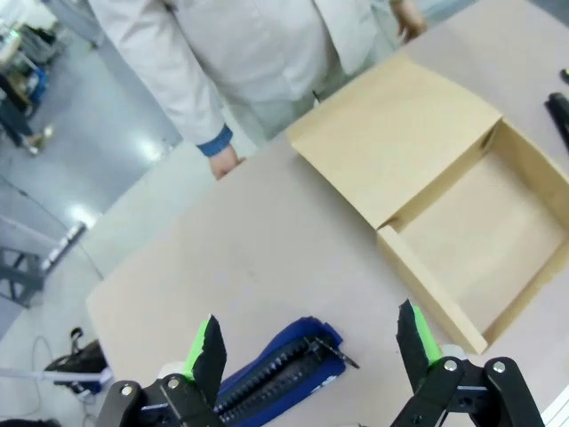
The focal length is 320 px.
the box @ (391, 132) depth estimate - 407 mm.
extra depth of the point at (441, 48) over the point at (551, 189) - 194 mm.
Distance (the point at (84, 319), the box @ (391, 132)) - 1903 mm.
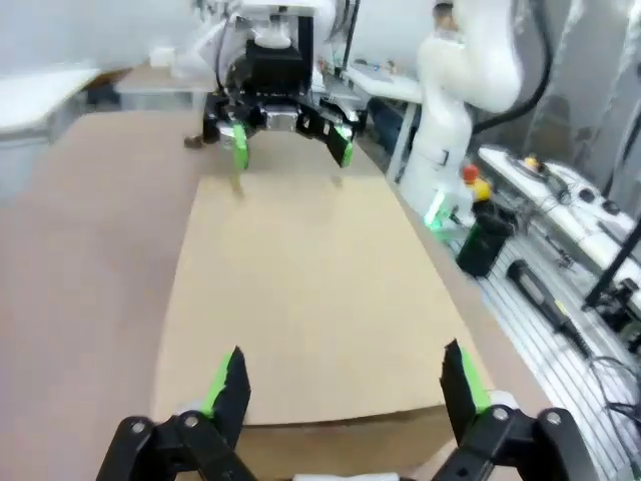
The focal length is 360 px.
the point at (64, 392) depth estimate - 215 mm.
extra depth of the point at (142, 210) over the flat lid @ (301, 282) - 181 mm.
Distance (the point at (142, 210), the flat lid @ (301, 282)) - 284 mm.
